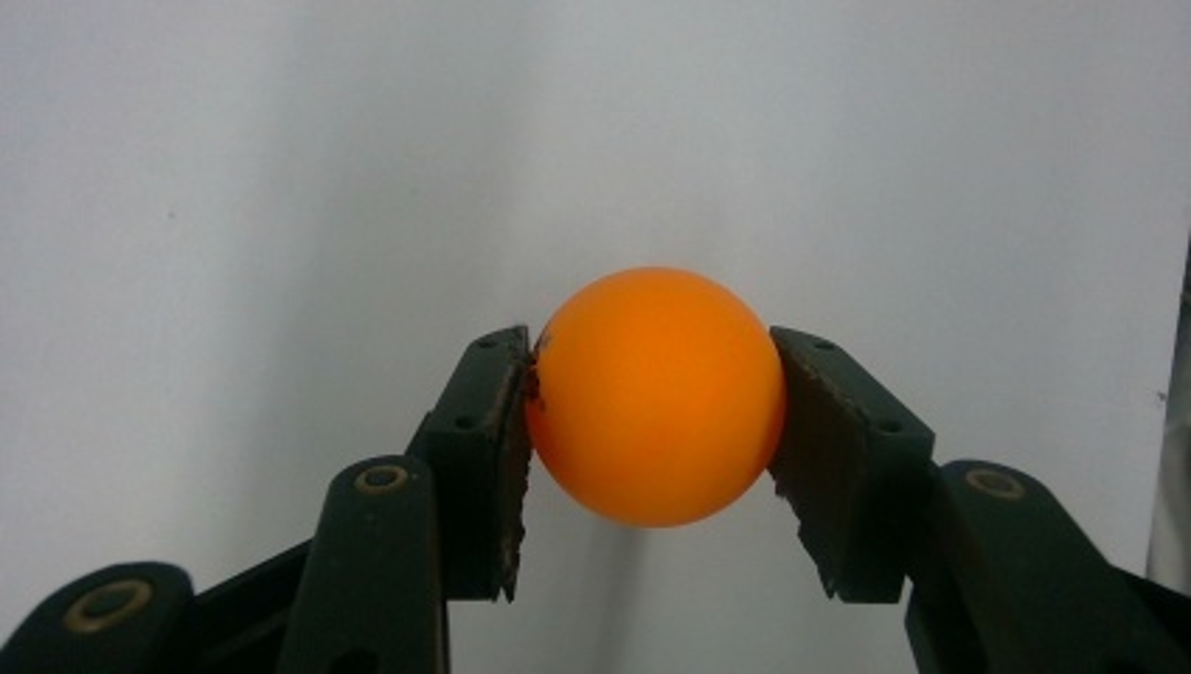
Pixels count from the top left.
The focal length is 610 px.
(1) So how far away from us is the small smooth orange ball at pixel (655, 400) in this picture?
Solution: around 7.1 cm
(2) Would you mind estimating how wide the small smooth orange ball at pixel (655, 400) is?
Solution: around 3.3 cm
